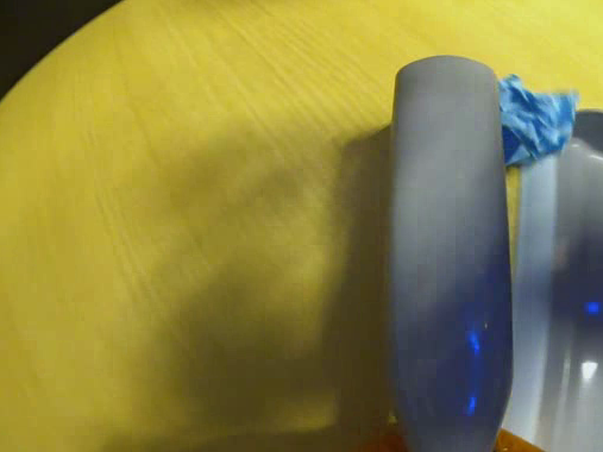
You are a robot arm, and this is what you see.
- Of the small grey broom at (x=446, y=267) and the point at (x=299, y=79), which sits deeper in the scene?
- The point at (x=299, y=79).
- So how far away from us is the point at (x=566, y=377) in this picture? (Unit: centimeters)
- 12.2 centimeters.
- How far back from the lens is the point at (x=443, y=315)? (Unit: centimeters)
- 8.6 centimeters.
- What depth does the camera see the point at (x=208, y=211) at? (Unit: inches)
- 7.1 inches.
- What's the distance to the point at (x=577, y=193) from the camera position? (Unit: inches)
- 5.5 inches.
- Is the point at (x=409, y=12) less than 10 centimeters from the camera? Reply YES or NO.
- NO.
